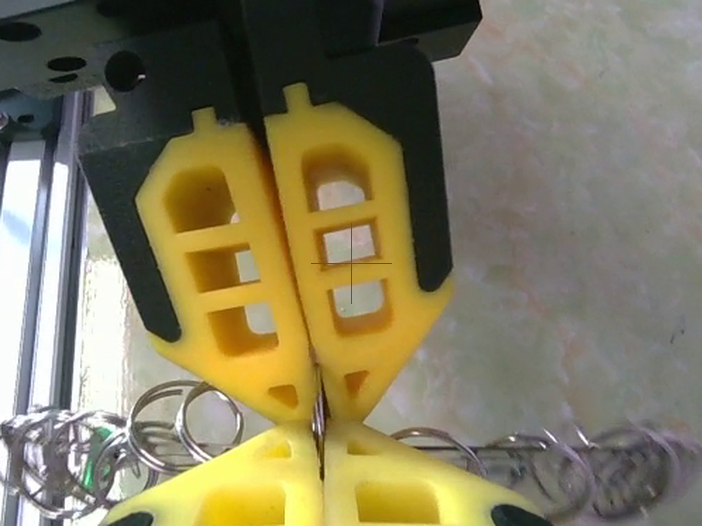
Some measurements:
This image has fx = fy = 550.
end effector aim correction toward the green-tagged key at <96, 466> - Left 10.6 cm; down 14.1 cm.
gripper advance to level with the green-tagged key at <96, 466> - 12.3 cm.
